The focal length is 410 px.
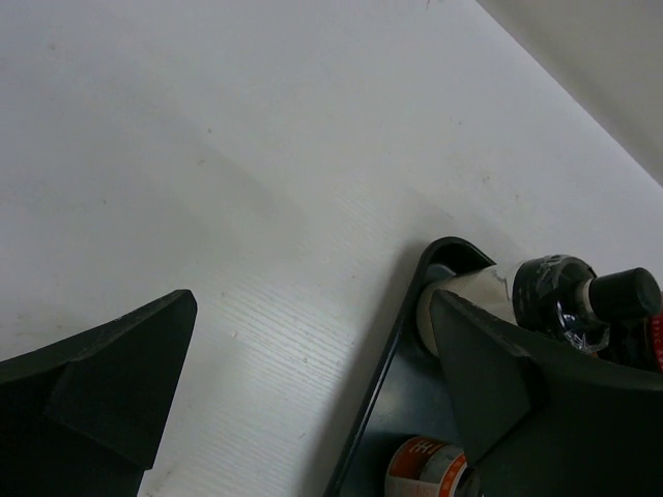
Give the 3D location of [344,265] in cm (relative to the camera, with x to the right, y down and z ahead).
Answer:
(1.5, 0.8, 29.1)

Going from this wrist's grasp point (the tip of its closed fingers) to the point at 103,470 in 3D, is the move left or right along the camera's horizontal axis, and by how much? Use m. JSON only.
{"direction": "left", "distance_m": 0.046}

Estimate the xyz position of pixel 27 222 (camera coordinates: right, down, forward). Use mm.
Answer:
(-156, -17, 211)

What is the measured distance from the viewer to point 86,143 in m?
0.23

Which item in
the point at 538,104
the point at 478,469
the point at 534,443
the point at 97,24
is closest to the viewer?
the point at 534,443

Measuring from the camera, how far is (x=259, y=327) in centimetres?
25.3

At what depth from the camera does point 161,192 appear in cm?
24.5

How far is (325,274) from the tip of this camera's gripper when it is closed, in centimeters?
13.3

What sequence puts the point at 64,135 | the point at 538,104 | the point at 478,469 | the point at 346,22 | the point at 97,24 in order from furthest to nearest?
the point at 538,104
the point at 346,22
the point at 97,24
the point at 64,135
the point at 478,469

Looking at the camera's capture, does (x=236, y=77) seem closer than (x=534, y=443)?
No

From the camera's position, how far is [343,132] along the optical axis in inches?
12.57

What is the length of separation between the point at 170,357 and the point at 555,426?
0.351ft

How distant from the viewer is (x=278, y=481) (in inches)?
9.31

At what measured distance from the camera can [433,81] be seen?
15.10 inches

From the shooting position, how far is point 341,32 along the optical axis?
344 mm

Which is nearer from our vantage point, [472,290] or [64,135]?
[64,135]

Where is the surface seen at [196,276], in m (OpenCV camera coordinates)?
(-0.077, 0.014, 0.243)

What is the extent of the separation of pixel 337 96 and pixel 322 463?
0.27m

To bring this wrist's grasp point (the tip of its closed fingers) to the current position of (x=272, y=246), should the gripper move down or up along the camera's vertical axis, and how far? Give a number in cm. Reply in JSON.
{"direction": "up", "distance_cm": 2.2}

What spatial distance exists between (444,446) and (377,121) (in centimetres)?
24.9

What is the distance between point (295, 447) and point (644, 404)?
22.8cm

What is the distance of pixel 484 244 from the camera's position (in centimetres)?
36.1

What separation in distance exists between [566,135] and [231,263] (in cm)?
42.8

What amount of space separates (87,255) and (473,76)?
39.1 centimetres

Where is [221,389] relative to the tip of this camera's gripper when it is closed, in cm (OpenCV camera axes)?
(-5.5, 6.2, 8.5)

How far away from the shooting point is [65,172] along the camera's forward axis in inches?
8.82

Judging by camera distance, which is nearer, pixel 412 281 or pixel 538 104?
pixel 412 281
